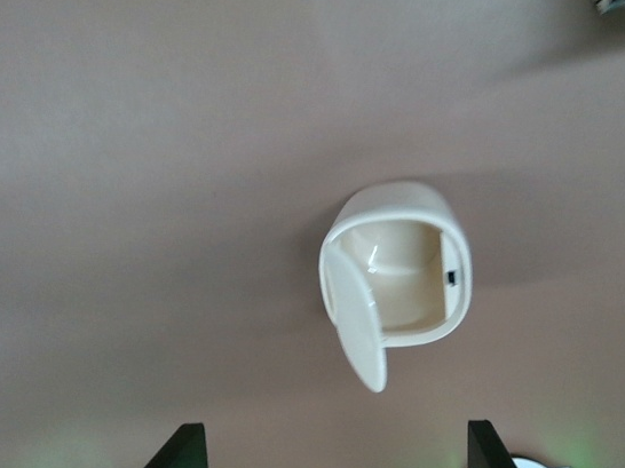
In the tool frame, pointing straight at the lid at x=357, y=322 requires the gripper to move down.
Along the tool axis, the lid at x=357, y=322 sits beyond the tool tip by 0.238 meters.
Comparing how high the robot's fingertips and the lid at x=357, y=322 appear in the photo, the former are lower.
